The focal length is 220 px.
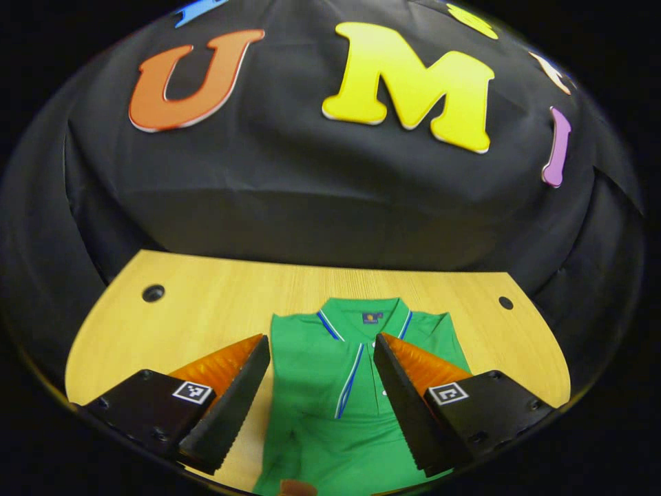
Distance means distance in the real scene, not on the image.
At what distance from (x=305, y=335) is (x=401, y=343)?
0.247m

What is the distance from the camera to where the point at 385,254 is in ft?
1.646

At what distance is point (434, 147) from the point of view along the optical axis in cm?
35.1

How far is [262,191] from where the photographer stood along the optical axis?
15.62 inches

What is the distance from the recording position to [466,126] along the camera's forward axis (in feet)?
1.040

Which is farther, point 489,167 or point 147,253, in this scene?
point 147,253

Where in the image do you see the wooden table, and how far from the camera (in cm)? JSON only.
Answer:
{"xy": [200, 311], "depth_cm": 33.8}

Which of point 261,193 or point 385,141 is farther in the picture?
point 261,193

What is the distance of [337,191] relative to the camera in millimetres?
405

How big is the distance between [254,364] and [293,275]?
0.364 metres

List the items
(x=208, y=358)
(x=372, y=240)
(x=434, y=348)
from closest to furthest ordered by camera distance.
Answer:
(x=208, y=358), (x=434, y=348), (x=372, y=240)

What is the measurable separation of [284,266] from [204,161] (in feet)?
1.020

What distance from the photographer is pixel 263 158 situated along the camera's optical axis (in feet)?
1.183

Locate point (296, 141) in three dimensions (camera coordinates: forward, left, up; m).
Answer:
(0.347, 0.060, 0.215)

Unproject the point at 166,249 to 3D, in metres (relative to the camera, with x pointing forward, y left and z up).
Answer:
(0.458, 0.425, -0.003)

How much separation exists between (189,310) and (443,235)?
0.571 metres

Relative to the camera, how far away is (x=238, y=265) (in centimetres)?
46.7

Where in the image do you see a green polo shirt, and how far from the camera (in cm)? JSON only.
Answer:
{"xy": [330, 406], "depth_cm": 22.6}

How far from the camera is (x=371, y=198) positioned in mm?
415
